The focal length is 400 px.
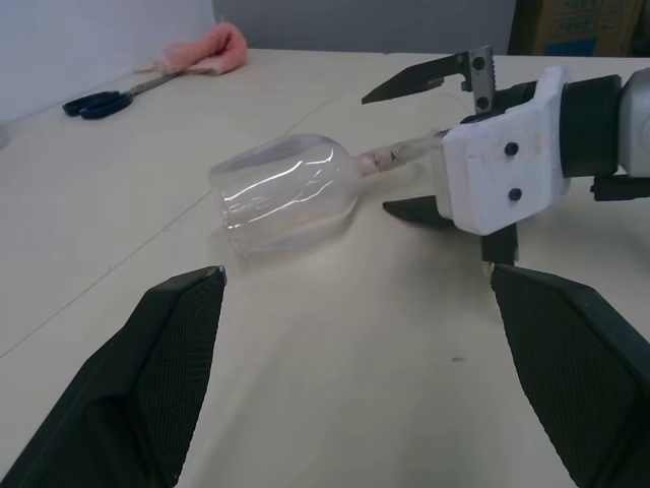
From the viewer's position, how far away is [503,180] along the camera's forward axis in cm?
16.1

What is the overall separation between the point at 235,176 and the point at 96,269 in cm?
11.1

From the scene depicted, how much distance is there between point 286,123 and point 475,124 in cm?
29.8

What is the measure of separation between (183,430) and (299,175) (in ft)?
0.61

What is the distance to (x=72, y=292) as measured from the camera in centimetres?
24.2

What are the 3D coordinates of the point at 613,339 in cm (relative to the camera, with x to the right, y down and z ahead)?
(4.6, 1.5, 6.3)

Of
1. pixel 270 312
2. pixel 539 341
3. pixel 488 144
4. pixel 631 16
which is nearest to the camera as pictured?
pixel 539 341

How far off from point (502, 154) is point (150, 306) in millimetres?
141

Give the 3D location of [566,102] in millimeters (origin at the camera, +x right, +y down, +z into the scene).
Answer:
(106, -63, 175)

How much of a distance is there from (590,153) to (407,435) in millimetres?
145

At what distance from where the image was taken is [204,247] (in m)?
0.27

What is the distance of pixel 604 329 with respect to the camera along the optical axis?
0.07m

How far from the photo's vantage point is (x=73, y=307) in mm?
232

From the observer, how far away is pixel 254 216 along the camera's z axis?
0.802 ft

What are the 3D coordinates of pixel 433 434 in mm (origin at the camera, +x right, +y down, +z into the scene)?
(43, 75, 157)

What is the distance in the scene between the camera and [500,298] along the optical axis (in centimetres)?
9.8

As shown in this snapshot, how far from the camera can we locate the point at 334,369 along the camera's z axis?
0.18m

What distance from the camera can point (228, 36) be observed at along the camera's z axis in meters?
0.65

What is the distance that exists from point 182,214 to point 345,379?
19.0cm

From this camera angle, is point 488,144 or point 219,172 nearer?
point 488,144

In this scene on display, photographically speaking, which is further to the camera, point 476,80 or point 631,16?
point 631,16

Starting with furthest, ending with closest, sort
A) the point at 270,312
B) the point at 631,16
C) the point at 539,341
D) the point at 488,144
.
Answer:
1. the point at 631,16
2. the point at 270,312
3. the point at 488,144
4. the point at 539,341

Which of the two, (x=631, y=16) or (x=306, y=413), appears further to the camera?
(x=631, y=16)
